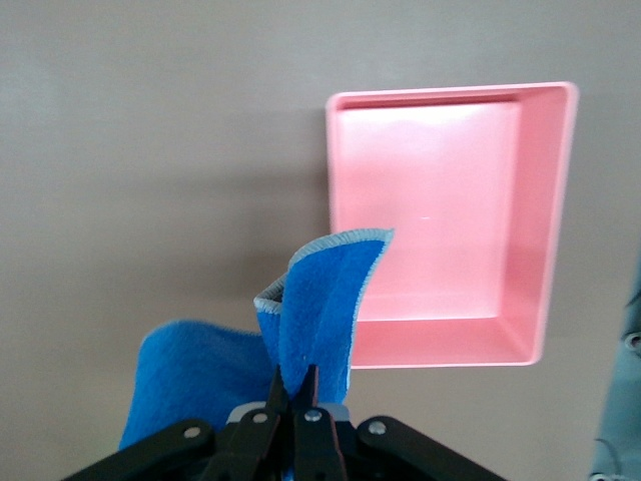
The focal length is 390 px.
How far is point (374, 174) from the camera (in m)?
0.51
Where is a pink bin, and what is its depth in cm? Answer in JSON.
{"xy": [459, 169], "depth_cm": 50.2}
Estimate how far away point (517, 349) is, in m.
0.50
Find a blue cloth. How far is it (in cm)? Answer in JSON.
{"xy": [201, 368], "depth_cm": 17.3}
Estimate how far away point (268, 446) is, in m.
0.10
